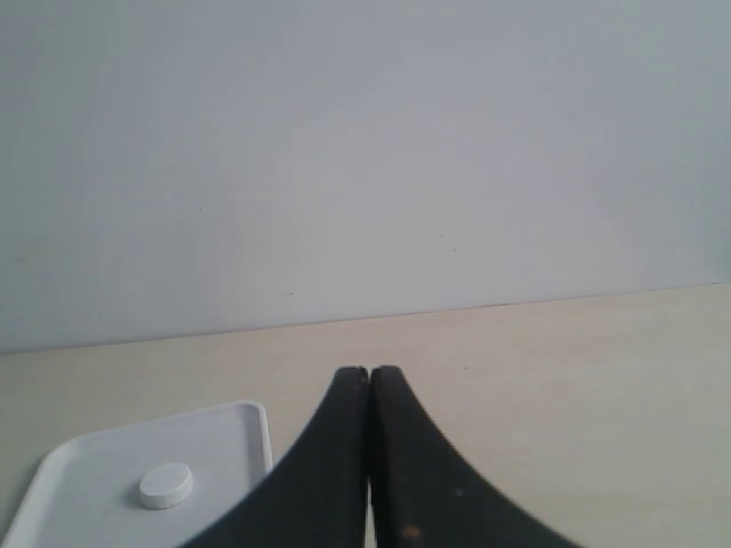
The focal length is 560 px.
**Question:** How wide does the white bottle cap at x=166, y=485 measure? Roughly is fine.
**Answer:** Somewhere near 4 centimeters.

